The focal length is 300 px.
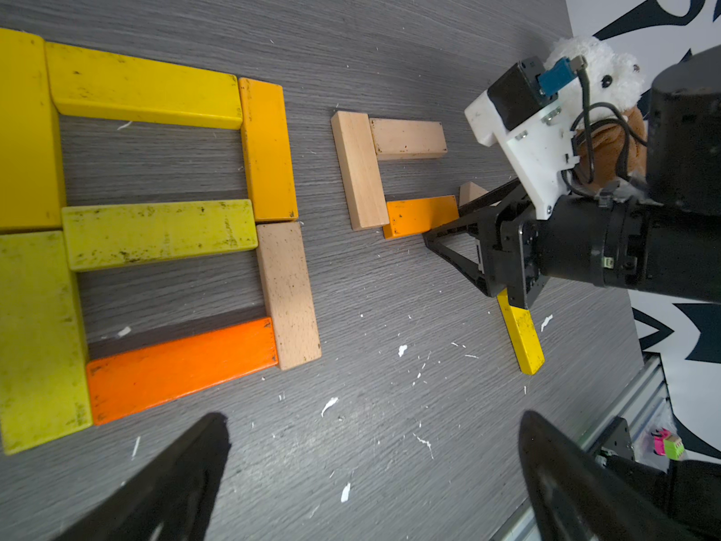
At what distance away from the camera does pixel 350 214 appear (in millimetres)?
245

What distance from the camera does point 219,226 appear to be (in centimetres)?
18.3

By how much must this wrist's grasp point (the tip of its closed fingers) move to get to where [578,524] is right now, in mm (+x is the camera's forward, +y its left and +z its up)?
(-18, -54, -14)

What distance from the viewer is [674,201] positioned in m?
0.149

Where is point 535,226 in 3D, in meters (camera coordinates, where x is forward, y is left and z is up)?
(0.208, -0.122, 0.029)

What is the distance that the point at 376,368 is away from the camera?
24.9 centimetres

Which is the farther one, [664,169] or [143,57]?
[143,57]

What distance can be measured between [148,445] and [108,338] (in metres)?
0.059

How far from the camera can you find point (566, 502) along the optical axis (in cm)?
7.6

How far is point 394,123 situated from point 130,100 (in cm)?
19.0

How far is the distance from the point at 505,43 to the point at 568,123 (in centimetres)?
30.7

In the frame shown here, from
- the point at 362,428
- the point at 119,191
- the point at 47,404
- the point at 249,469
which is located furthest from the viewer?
the point at 362,428

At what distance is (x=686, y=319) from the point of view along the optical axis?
0.532 metres

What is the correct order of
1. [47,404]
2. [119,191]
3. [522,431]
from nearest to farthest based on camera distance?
[522,431], [47,404], [119,191]

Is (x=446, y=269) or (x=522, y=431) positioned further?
(x=446, y=269)

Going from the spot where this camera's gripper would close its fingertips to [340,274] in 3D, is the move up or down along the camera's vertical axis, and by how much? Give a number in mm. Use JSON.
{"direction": "up", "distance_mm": 45}

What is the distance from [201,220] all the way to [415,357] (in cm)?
19.8

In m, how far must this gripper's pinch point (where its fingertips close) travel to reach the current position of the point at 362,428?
0.156

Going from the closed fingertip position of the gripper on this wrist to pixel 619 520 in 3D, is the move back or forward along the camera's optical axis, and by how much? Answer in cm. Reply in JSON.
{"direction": "back", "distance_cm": 3.8}

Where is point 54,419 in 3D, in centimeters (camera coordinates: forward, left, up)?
(14.1, 13.9, -6.3)

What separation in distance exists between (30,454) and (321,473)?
15.5cm

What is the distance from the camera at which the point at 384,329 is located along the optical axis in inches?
10.09

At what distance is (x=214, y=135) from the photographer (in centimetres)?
20.0

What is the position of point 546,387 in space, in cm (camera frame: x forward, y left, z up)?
(37.4, -22.9, -13.5)

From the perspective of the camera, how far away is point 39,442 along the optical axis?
0.453 ft

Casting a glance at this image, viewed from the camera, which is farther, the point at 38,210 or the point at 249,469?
the point at 249,469

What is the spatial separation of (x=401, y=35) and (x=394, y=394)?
0.329 metres
